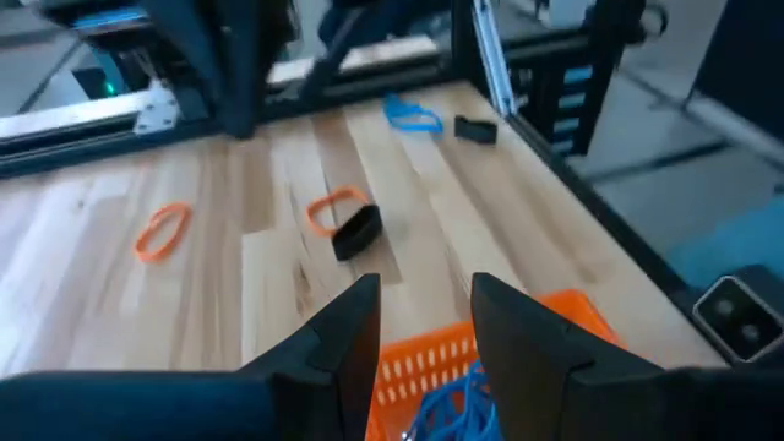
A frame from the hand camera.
In the end effector frame, what up/down move lines me up with the orange basket at (423, 361)? -> 10.1 centimeters down relative to the gripper axis.
Is the gripper going to be short of the orange basket at (423, 361) even after moving 6.8 centimeters in the direction it points? True or false? -> true
